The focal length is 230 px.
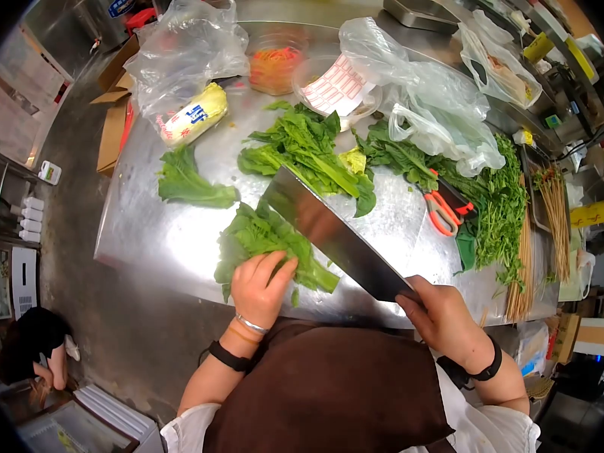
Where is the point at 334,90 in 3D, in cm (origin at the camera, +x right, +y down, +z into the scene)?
(6.5, -27.9, 41.1)

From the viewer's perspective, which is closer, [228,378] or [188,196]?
[228,378]

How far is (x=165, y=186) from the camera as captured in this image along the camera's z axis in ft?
1.188

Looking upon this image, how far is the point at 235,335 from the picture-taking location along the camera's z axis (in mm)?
325

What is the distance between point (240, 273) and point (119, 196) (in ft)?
1.159

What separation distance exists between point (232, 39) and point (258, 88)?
0.498 ft

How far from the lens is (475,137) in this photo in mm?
393

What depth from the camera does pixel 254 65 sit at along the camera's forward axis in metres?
0.408

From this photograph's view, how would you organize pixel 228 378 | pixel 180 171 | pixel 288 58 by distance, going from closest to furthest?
pixel 228 378 → pixel 180 171 → pixel 288 58

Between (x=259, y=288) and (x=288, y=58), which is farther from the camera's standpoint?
(x=288, y=58)

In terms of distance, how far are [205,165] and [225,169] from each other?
48 millimetres

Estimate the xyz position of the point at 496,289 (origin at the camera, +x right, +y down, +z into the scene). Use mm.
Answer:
(486, 156, 408)

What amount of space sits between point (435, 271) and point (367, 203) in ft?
0.671

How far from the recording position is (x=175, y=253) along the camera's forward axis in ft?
1.293

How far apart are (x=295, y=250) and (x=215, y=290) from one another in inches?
6.88

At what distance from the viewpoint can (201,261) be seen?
0.396m

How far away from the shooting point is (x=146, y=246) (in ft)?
1.281

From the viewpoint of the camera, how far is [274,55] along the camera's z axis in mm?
419

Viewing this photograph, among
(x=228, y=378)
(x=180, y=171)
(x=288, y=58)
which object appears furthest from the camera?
(x=288, y=58)

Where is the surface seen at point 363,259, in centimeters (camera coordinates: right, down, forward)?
(11.2, 6.1, 41.2)

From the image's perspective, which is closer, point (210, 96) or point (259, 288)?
point (259, 288)

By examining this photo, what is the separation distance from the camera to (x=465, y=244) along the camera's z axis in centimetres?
41.9

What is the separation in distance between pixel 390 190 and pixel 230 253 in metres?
0.322
